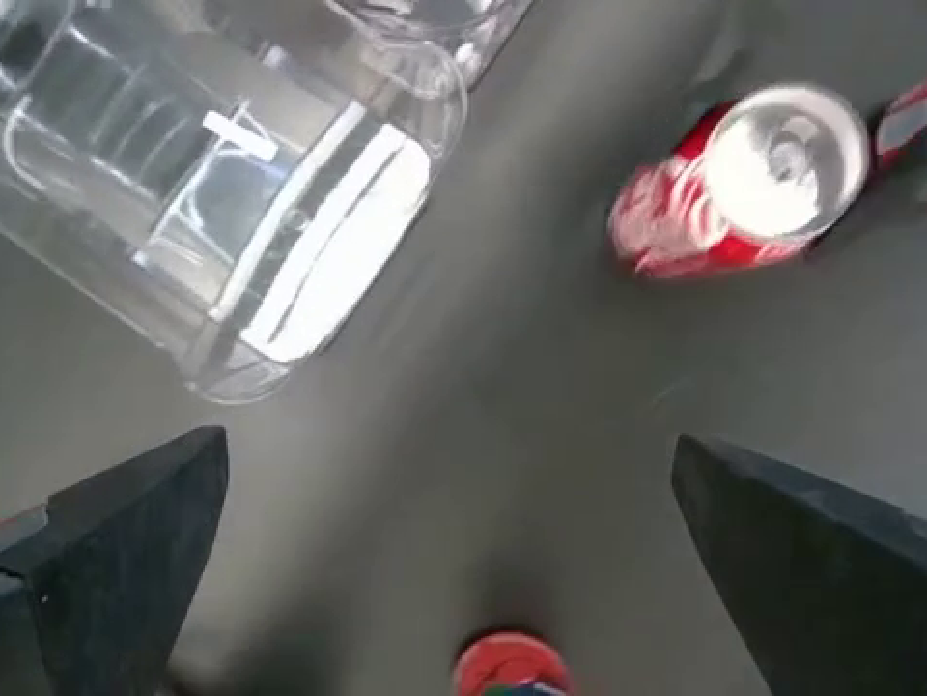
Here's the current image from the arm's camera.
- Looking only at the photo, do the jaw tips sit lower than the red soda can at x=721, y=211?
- yes
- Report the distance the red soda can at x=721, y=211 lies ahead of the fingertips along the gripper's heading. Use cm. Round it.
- 14 cm
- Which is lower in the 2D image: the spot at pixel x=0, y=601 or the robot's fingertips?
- the spot at pixel x=0, y=601
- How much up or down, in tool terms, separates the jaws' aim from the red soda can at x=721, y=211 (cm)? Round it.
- up by 3 cm
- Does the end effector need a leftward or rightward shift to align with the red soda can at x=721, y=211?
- right
